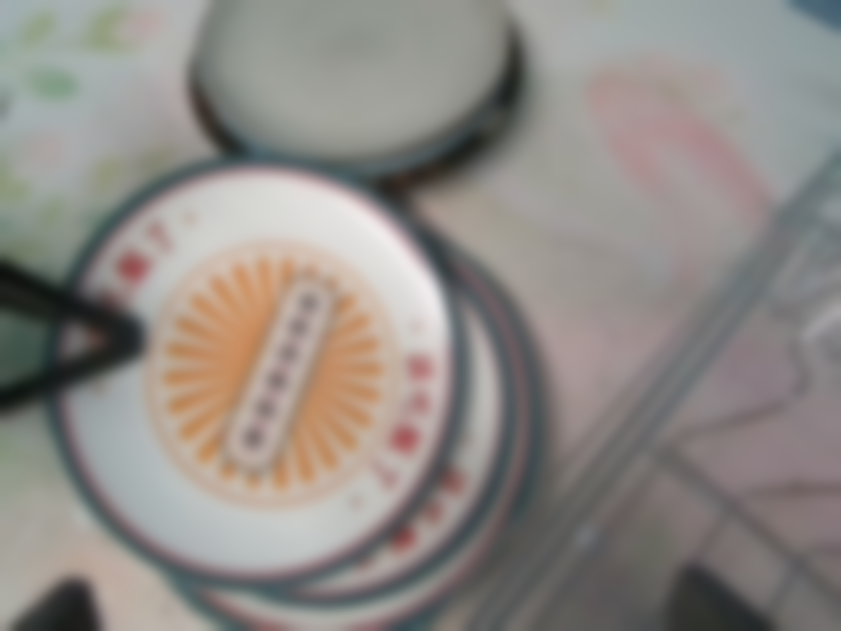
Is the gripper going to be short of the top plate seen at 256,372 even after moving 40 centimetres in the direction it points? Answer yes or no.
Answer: No
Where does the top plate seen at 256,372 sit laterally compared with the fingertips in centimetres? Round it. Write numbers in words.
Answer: Five centimetres to the left
